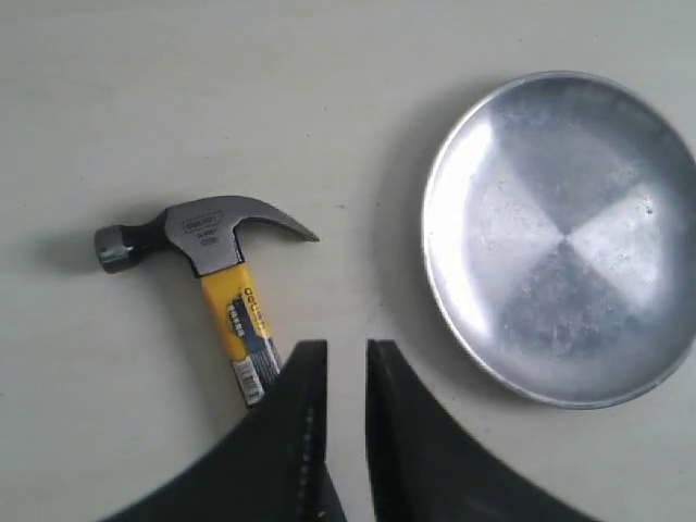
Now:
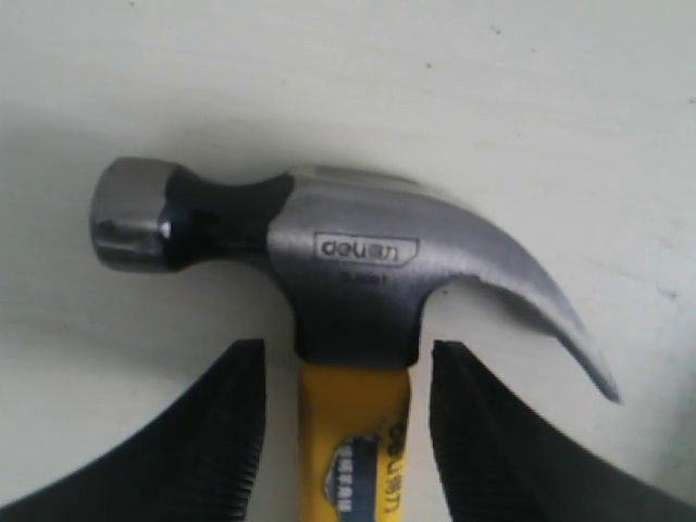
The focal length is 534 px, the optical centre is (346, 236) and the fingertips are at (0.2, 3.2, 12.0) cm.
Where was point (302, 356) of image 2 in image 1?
[198, 275]
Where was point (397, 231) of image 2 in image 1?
[211, 210]
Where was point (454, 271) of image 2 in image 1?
[239, 218]
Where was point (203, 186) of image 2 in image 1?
[133, 228]
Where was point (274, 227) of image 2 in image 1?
[166, 227]
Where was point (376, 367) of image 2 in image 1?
[228, 266]
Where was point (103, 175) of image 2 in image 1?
[94, 237]
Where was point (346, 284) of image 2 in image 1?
[201, 238]
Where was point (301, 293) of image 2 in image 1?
[186, 248]
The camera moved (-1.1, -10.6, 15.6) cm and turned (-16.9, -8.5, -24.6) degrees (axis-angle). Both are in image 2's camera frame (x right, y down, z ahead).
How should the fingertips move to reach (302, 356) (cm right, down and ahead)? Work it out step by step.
Same point in image 1: (198, 275)
Lens distortion: small
Without the rotation = (198, 275) rotated by (16.9, 8.5, 24.6) degrees = (306, 71)
Shift in y = 71 − 356 = -285 px
Pixels from centre = 71 − 236 = -165 px
Depth = (focal length × move down − pixels from centre × move ahead) / shift = (534 × (-10.6) − (-165) × 15.6) / (-285) = (-5660.4 − (-2574)) / (-285) = -3086.4 / (-285) = 10.8 cm
Right of the camera = (x − centre x) × depth / focal length = (302 − 346) × 10.8 / 534 = -0.9 cm
Down from the camera = (y − centre y) × depth / focal length = (356 − 236) × 10.8 / 534 = 2.4 cm
From the fingertips = (right, down, depth) − fingertips = (-0.9, 2.4, 10.8) − (0.2, 3.2, 12.0) = (-1.1, -0.8, -1.2) cm
Is that point where the fingertips would close? maybe
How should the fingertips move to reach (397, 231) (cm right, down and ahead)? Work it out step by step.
Same point in image 1: (211, 210)
Lens distortion: small
Without the rotation = (211, 210) rotated by (16.9, 8.5, 24.6) degrees = (343, 11)
Shift in y = 11 − 231 = -220 px
Pixels from centre = 11 − 236 = -225 px
Depth = (focal length × move down − pixels from centre × move ahead) / shift = (534 × (-10.6) − (-225) × 15.6) / (-220) = (-5660.4 − (-3510)) / (-220) = -2150.4 / (-220) = 9.8 cm
Right of the camera = (x − centre x) × depth / focal length = (397 − 346) × 9.8 / 534 = 0.9 cm
Down from the camera = (y − centre y) × depth / focal length = (231 − 236) × 9.8 / 534 = -0.1 cm
From the fingertips = (right, down, depth) − fingertips = (0.9, -0.1, 9.8) − (0.2, 3.2, 12.0) = (0.7, -3.3, -2.2) cm
Is that point where the fingertips would close? no
